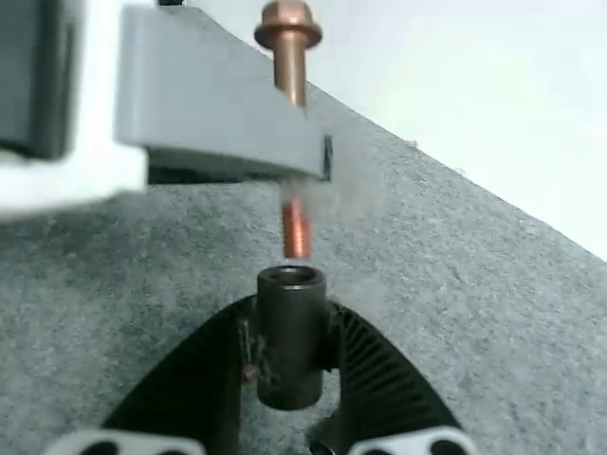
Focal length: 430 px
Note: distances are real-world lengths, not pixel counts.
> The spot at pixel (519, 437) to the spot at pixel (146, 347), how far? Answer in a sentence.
In the real scene, the spot at pixel (519, 437) and the spot at pixel (146, 347) are separated by 0.206 m, point to point.
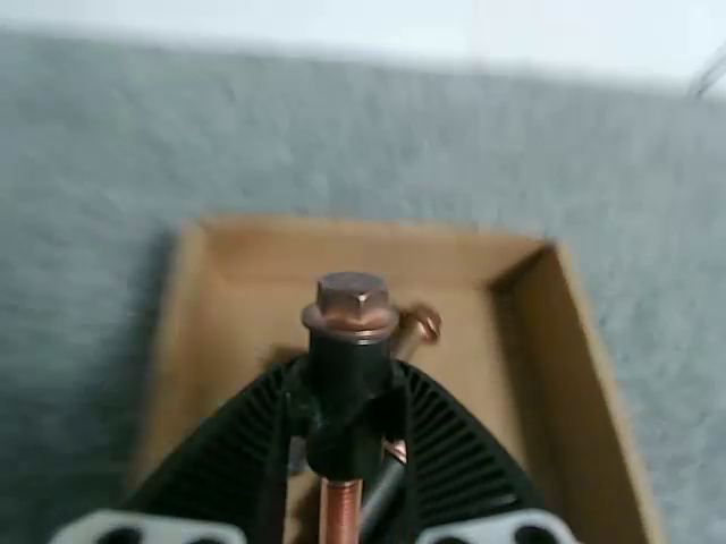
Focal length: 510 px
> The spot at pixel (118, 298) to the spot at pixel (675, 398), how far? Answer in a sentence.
In the real scene, the spot at pixel (118, 298) and the spot at pixel (675, 398) are separated by 0.257 m, point to point.
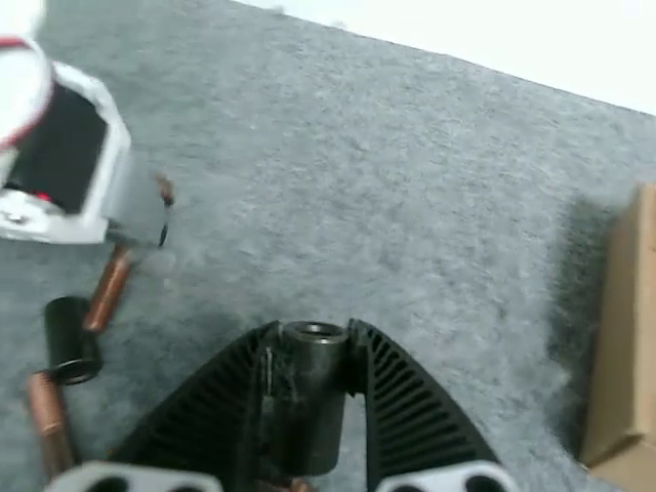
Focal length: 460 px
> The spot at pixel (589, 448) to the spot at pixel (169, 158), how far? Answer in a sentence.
In the real scene, the spot at pixel (589, 448) and the spot at pixel (169, 158) are separated by 0.265 m, point to point.
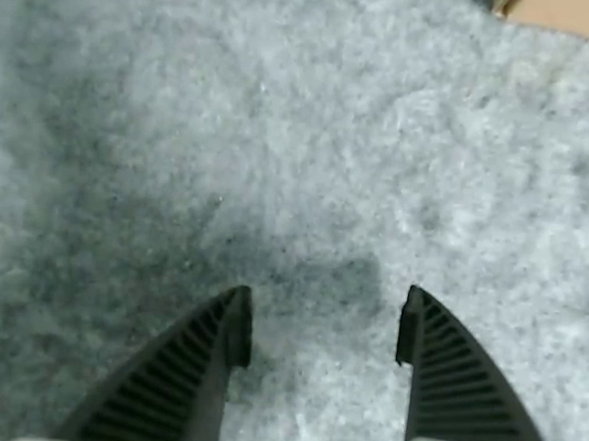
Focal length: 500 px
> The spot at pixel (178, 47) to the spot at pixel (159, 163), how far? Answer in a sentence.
In the real scene, the spot at pixel (178, 47) and the spot at pixel (159, 163) are separated by 0.035 m, point to point.
